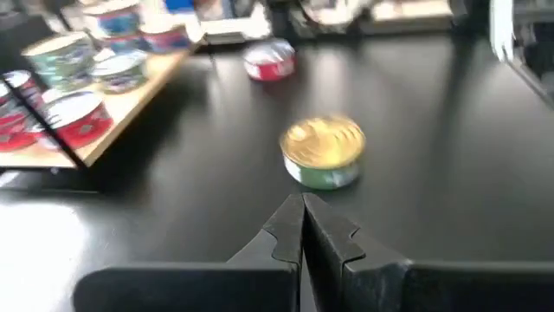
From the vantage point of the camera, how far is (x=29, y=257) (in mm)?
273

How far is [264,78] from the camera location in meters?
0.469

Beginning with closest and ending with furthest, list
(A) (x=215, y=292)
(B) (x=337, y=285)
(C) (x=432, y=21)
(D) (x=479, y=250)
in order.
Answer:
(A) (x=215, y=292)
(B) (x=337, y=285)
(D) (x=479, y=250)
(C) (x=432, y=21)

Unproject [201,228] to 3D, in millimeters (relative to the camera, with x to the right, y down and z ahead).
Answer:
(-76, 68, 273)

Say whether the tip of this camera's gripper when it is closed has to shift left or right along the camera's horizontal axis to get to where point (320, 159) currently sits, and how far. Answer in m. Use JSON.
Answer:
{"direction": "right", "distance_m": 0.031}

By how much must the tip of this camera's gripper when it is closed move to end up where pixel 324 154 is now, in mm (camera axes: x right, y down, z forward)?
(35, -23, 172)

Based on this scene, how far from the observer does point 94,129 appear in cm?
32.9

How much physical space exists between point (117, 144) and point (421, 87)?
446 millimetres

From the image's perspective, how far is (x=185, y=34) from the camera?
0.511 m

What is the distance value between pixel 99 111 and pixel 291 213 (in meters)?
0.340

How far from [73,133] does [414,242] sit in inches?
14.48

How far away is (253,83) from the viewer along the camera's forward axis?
47.7 cm

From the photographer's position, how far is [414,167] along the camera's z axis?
0.969 feet

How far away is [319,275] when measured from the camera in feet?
0.259

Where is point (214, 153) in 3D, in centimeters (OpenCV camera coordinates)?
(-8.2, -0.6, 35.4)

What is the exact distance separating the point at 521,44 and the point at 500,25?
0.071 metres

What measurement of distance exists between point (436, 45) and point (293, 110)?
0.309 meters

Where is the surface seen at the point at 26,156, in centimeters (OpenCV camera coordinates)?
(-29.9, -0.3, 32.8)

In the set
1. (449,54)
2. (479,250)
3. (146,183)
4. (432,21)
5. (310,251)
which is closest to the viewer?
(310,251)

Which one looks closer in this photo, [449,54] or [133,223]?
[133,223]

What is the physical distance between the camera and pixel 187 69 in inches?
21.85

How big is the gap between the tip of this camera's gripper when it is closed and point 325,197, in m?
0.177

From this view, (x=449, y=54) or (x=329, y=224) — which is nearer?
(x=329, y=224)

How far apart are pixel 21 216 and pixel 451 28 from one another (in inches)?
28.65

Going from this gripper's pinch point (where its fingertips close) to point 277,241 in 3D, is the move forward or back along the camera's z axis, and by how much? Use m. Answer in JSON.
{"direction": "back", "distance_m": 0.042}

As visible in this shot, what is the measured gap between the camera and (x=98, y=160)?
0.375m

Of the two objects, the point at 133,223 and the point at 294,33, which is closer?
the point at 133,223
